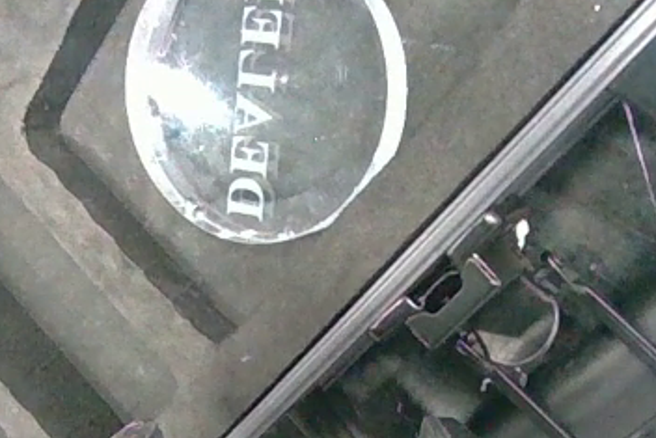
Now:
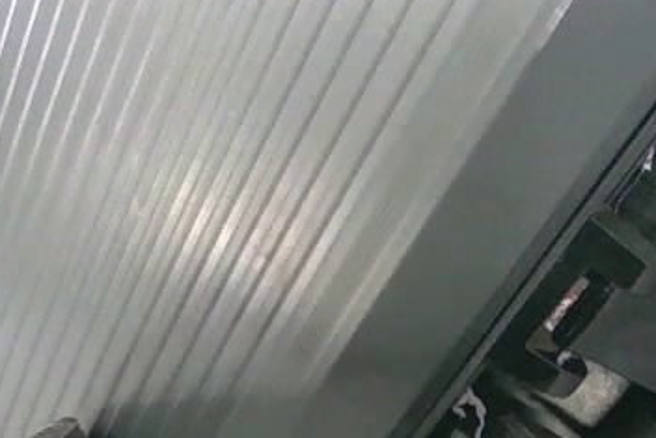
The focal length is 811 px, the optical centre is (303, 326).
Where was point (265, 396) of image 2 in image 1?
moved
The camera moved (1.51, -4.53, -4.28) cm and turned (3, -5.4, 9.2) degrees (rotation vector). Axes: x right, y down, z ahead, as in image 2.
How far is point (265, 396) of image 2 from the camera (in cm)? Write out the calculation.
Same point in image 1: it moved, so can't triangulate
Depth by eye ≈ 12.6 cm
